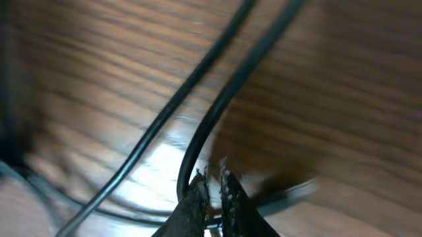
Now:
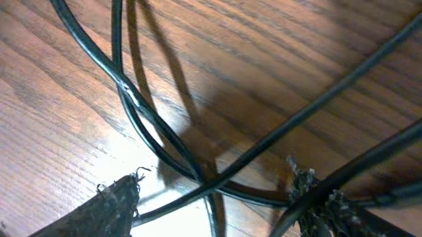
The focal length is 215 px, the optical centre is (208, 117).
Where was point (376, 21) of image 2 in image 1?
[172, 27]
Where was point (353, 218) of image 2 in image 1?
on the gripper
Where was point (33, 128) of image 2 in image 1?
out of view
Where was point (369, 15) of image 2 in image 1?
[166, 23]
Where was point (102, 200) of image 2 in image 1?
on the gripper
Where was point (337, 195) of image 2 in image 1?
on the gripper
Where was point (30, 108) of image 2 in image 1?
out of view
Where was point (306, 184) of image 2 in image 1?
on the gripper
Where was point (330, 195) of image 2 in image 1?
on the gripper
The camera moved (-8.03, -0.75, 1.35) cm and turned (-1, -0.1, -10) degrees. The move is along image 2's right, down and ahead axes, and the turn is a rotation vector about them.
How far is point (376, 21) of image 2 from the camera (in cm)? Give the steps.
In image 1: (172, 27)
Lens distortion: small
Without the rotation = (172, 27) rotated by (1, 0.1, 10) degrees = (189, 18)
Disparity in x = 189 - 376 = -187 px
Pixels from centre = 189 - 208 = -19 px
Depth = (focal length · move right - pixels from centre · move ahead) / disparity = (215 · (-8.03) - (-19) · 1.35) / (-187) = (-1726.45 - (-25.65)) / (-187) = -1700.8 / (-187) = 9.1 cm
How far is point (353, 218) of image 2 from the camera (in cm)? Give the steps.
In image 1: it moves with the camera, so can't triangulate
Depth ≈ 5.8 cm
